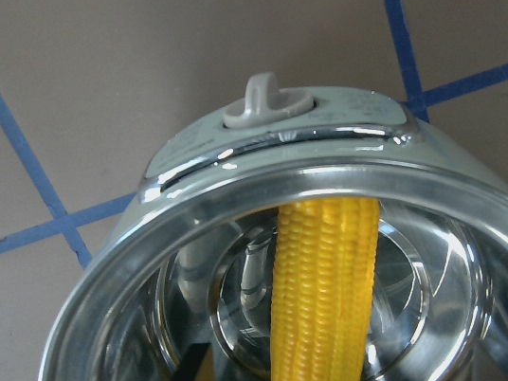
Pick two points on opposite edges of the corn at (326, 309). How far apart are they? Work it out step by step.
Actual span ≈ 4.9 cm
Edge pixels: (272, 305), (369, 313)
Span in the image = √((369 − 272)² + (313 − 305)²) = 97 px
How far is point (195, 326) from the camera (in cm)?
25.7
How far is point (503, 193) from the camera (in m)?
0.155
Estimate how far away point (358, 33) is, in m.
0.257
